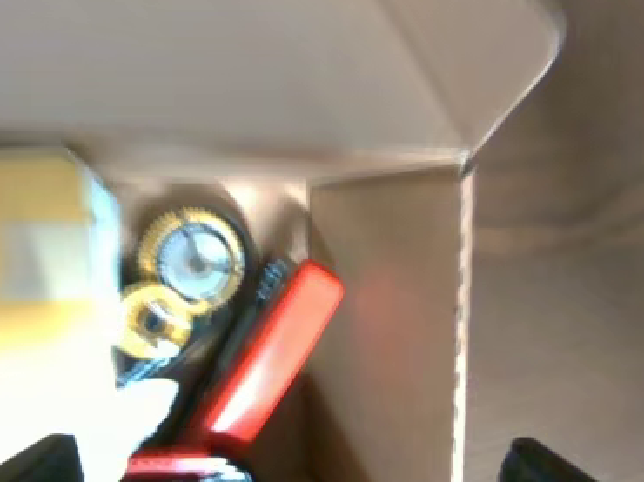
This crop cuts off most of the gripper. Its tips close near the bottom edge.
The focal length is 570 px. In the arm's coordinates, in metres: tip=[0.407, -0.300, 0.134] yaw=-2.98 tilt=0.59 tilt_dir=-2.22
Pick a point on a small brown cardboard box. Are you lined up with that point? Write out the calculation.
Small brown cardboard box: at (308, 75)
Where the gripper would land: (141, 341)
Error right in the picture ~ 0.033 m
Error up in the picture ~ 0.083 m
Picture right, in the arm's axes = (cos(yaw), sin(yaw)) = (cos(-2.98), sin(-2.98)) = (-0.987, -0.161)
Picture up, in the arm's axes = (-sin(yaw), cos(yaw)) = (0.161, -0.987)
Move = error right * picture right + error up * picture up = 0.033 * (-0.987, -0.161) + 0.083 * (0.161, -0.987) = (-0.019, -0.087) m
Goal = tip + move = (0.407, -0.300) + (-0.019, -0.087) = (0.388, -0.387) m
Distance to move = sqrt((-0.019)**2 + (-0.087)**2) = 0.089 m
Lined up (within 0.02 m)? 0.089 >= 0.02, so no
